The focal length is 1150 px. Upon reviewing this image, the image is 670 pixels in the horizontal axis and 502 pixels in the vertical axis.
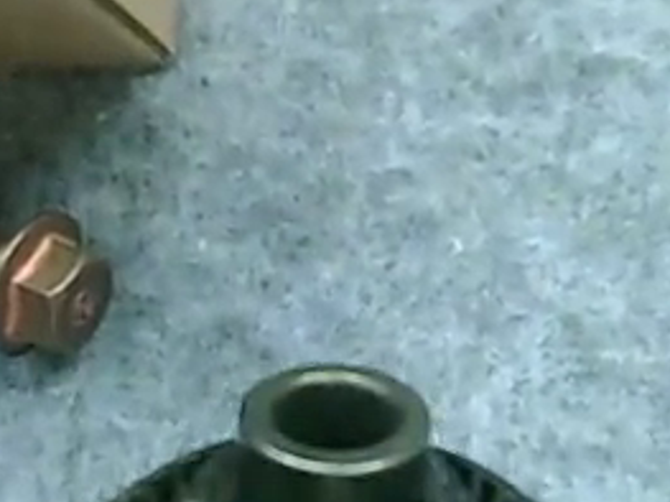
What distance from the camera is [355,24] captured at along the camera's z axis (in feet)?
0.527

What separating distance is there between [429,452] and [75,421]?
69 mm

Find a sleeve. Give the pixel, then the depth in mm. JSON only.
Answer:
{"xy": [332, 426], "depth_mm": 118}

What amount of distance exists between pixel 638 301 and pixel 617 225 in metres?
0.011

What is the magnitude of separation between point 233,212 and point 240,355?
0.066 feet

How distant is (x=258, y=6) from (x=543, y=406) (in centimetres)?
6.9

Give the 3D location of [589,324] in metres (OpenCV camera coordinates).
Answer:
(0.034, 0.010, 0.151)

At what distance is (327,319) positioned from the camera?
0.158 m

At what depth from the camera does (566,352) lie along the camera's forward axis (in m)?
0.152

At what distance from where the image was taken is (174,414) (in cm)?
16.1

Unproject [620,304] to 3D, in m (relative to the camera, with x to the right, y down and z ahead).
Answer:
(0.038, 0.007, 0.151)

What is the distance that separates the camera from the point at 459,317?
15.5 cm

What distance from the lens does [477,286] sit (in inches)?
6.08

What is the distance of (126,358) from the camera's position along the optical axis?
0.163 m

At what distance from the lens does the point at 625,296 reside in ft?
0.495
